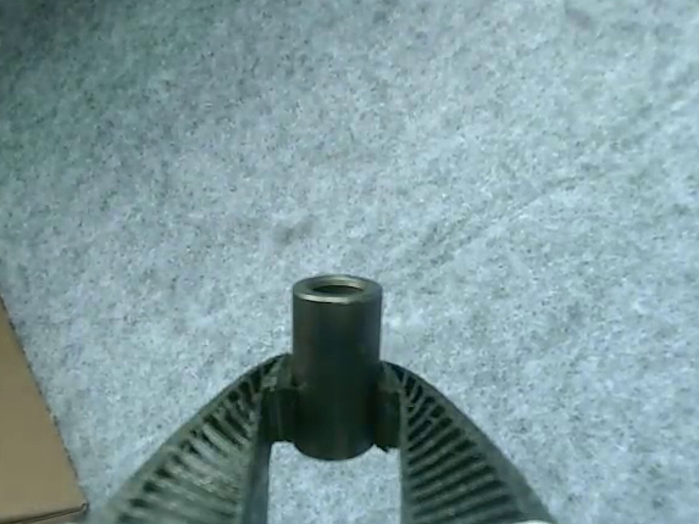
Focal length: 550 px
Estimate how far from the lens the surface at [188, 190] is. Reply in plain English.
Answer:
The camera is separated from the surface at [188, 190] by 22.8 cm.
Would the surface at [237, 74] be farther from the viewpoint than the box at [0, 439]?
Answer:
Yes.
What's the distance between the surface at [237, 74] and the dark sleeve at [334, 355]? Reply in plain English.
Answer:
Straight-line distance, the surface at [237, 74] to the dark sleeve at [334, 355]: 16.3 cm.
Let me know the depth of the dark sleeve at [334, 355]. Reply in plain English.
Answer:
The camera depth at the dark sleeve at [334, 355] is 11.3 cm.
